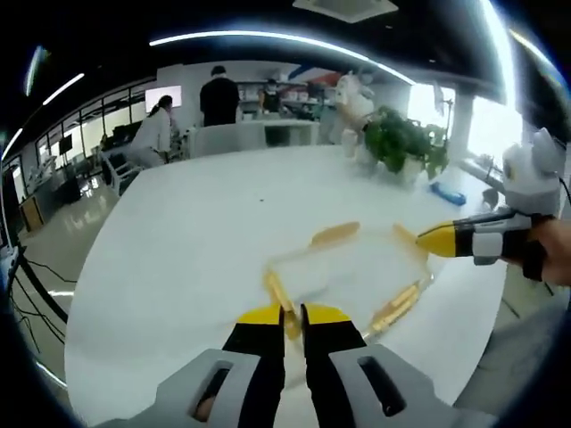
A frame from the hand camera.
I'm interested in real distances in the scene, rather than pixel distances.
| est. distance the spot at pixel (416, 87) to the spot at pixel (447, 280) | 18.2 ft |
| the spot at pixel (177, 103) depth value | 5.9 ft |
| distance from camera to the spot at pixel (293, 189) | 1.8 ft |
| real distance the spot at pixel (177, 103) to the spot at pixel (250, 102) | 6.6 ft |
| range to the spot at pixel (175, 195) | 1.7 ft |
| less depth (the spot at pixel (447, 280) vs the spot at pixel (416, 87)) | The spot at pixel (447, 280) |
| the spot at pixel (250, 102) distance to camera | 11.4 ft |
| distance from camera to the spot at pixel (385, 82) | 12.5 ft |
